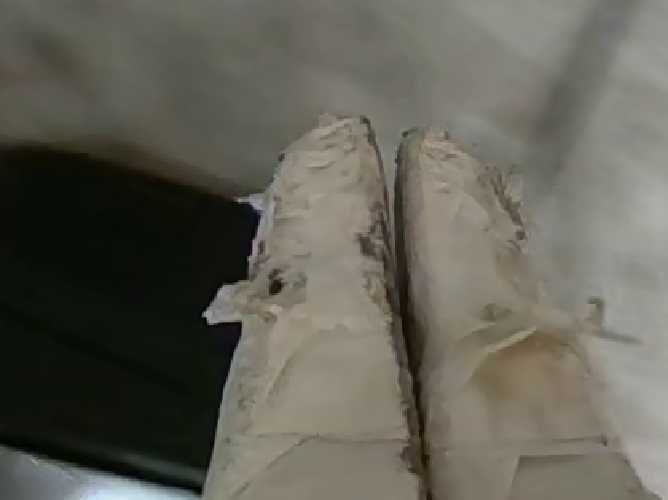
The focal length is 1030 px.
Quick check: how far is the spot at (39,314) from the spot at (616,206)?
(A) 21.3 centimetres
(B) 31.0 centimetres
-> B
Is it the case that the spot at (39,314) is closer to the camera than the spot at (219,34)?
(A) Yes
(B) No
-> A
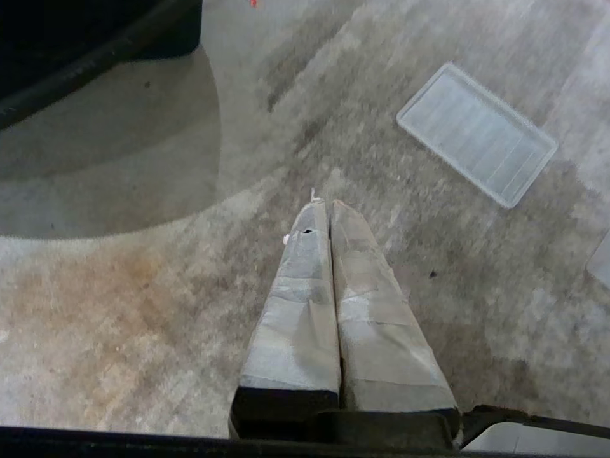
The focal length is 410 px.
Quick check: how far is the spot at (223,201) from the spot at (469,48)?
(A) 59.5 centimetres
(B) 30.8 centimetres
(C) 16.0 centimetres
(D) 8.3 centimetres
-> A
Is it the case that the spot at (469,48) is closer to the camera than the spot at (31,25)?
(A) Yes
(B) No
-> B
